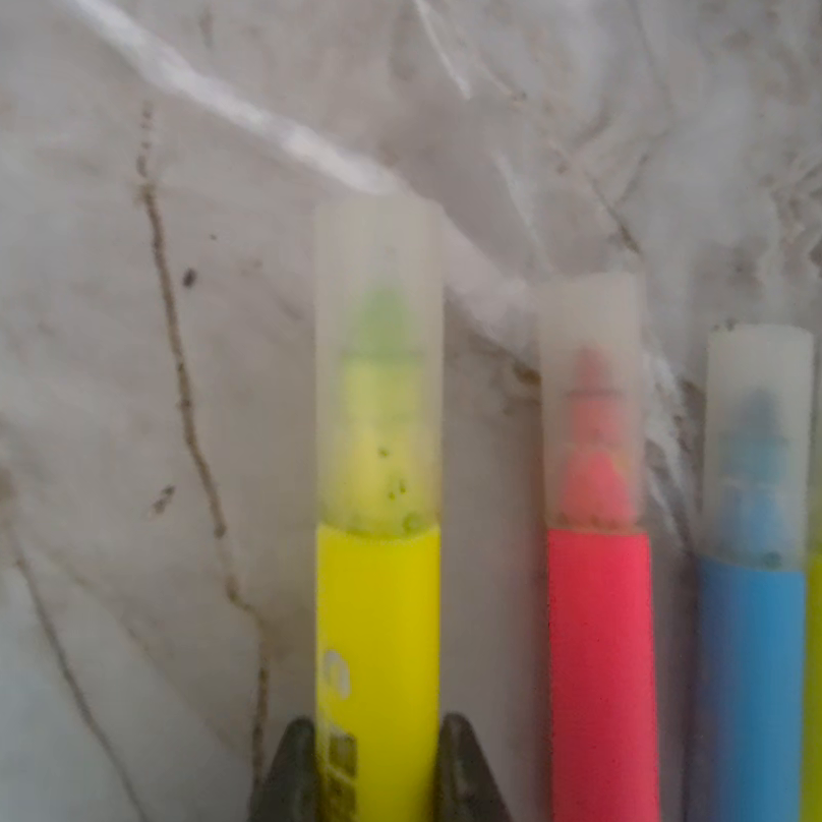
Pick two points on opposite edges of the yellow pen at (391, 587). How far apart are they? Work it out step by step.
Actual span ≈ 1.4 cm
Opposite edges: (316, 587), (438, 587)
Span in pixels = 438 - 316 = 122 px
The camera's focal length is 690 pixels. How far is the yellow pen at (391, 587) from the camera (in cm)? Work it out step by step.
Depth = focal length · actual span / span in pixels = 690 · 1.4 / 122 = 7.9 cm
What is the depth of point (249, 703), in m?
0.097
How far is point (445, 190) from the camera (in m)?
0.109
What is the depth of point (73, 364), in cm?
9.3
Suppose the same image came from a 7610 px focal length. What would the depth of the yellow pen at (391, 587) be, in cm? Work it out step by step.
Depth = focal length · actual span / span in pixels = 7610 · 1.4 / 122 = 87.3 cm
